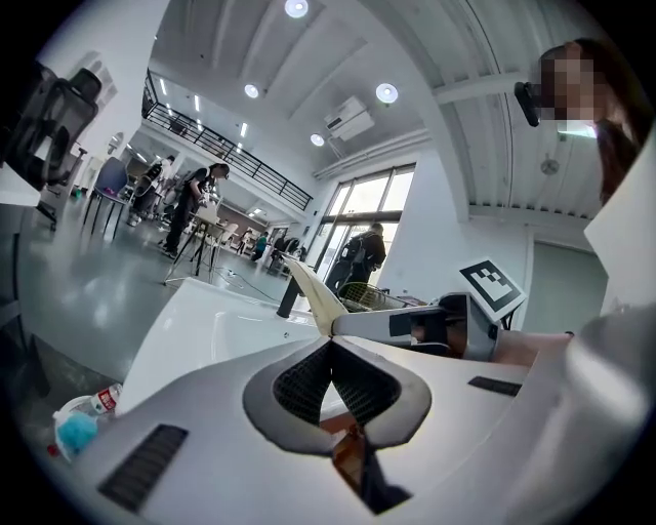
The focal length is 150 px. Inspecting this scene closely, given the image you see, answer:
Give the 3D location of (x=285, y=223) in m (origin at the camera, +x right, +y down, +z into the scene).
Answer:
(-2.073, -1.750, 7.001)

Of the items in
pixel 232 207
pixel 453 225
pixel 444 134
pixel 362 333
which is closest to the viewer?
pixel 362 333

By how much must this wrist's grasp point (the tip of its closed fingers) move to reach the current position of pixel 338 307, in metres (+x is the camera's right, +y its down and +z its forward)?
(0.002, 0.000, 0.062)

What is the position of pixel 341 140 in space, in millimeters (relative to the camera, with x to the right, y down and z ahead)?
(433, -4315, 4787)

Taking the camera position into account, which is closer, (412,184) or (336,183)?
(412,184)

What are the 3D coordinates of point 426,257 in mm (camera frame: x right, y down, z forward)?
(1624, -42, 2354)

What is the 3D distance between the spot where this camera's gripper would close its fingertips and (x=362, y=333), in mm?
35

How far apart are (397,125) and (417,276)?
4261 millimetres

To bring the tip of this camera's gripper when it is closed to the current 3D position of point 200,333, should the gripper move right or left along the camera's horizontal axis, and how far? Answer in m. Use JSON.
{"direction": "left", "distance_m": 0.242}

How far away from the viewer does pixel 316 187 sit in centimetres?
666.0

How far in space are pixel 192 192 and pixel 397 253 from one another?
3391mm

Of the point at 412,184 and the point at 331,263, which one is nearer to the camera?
the point at 412,184

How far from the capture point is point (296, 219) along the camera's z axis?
629.8 cm

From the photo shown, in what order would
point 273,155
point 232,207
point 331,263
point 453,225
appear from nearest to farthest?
1. point 453,225
2. point 331,263
3. point 273,155
4. point 232,207

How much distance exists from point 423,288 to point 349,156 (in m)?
4.83

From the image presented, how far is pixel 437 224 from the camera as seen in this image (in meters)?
2.39

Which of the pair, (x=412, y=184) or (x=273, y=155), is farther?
(x=273, y=155)

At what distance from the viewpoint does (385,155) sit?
4007 mm

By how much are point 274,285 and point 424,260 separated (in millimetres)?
2896

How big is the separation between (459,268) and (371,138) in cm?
472.0

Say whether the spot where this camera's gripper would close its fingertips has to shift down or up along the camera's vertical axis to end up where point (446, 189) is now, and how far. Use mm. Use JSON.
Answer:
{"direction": "up", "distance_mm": 1423}

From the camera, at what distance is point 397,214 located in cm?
336.9

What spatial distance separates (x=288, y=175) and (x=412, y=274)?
5.94 metres

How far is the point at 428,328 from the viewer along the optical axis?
0.384 ft

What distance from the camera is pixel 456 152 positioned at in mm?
1188

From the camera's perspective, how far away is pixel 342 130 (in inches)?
161.85

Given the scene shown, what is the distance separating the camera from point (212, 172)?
1.72m
